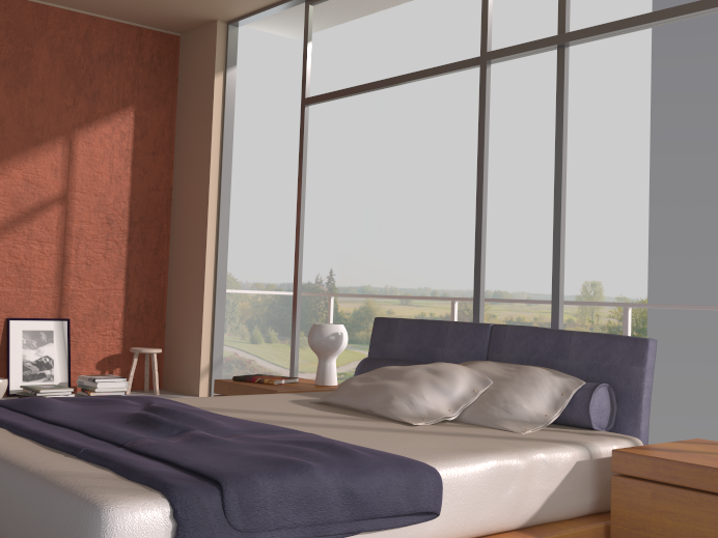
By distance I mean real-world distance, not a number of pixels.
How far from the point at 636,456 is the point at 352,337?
2078 cm

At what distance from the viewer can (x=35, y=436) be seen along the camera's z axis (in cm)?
291

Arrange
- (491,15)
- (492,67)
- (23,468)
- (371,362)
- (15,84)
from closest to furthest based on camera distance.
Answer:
(23,468)
(371,362)
(491,15)
(15,84)
(492,67)

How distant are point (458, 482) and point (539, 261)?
21.6 m

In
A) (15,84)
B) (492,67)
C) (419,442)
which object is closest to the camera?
(419,442)

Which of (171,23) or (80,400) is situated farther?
(171,23)

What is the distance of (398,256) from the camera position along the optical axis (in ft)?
78.6

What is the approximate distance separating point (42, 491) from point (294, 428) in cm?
117

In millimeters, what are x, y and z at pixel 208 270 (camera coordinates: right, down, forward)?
(-1145, 7, 6981)

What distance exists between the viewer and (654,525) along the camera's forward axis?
3.07 m

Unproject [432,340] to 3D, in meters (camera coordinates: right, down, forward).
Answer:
(0.36, 0.36, 4.60)

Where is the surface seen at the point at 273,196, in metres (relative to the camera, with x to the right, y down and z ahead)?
(-2.23, -1.90, 23.96)

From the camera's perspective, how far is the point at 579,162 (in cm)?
2405

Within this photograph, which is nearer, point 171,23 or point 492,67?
point 171,23

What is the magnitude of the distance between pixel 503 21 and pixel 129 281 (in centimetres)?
1908

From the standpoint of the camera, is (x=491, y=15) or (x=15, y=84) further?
(x=15, y=84)

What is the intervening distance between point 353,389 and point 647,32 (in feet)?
74.2

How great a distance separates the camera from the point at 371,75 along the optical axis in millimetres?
24085

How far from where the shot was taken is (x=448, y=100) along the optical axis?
79.0 ft

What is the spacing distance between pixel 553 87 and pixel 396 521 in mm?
22711

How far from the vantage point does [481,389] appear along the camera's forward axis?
3794 millimetres

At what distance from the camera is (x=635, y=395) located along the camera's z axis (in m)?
3.68

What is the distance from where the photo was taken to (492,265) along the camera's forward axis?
78.6 feet
